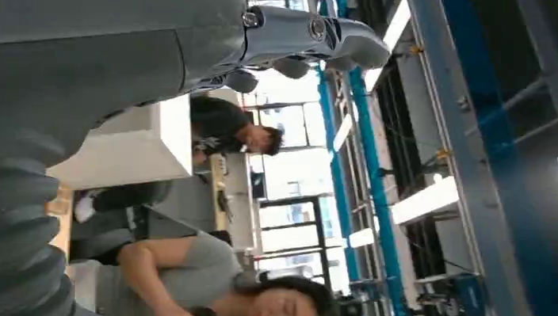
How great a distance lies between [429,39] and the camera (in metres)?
2.635

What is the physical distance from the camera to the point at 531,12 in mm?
1960

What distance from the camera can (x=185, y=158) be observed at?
699 millimetres

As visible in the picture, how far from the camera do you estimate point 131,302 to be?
957 millimetres

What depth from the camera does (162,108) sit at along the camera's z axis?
23.03 inches

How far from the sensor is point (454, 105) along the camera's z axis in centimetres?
252.1
